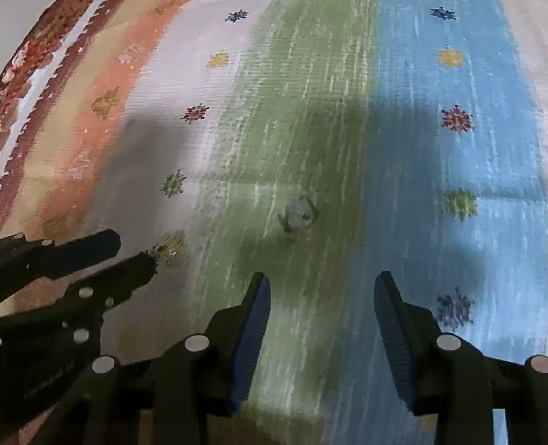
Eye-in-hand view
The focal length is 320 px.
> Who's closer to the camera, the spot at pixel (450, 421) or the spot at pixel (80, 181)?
Going with the spot at pixel (450, 421).
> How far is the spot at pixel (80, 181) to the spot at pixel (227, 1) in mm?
roughly 240 millimeters
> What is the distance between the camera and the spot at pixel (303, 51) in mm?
Maybe 232 millimeters.
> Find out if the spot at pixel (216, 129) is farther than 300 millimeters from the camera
No.
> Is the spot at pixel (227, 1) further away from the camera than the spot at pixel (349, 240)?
Yes.
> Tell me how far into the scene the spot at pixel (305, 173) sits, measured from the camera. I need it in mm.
196 millimeters from the camera.
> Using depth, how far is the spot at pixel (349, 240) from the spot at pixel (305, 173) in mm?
Around 50 millimeters.
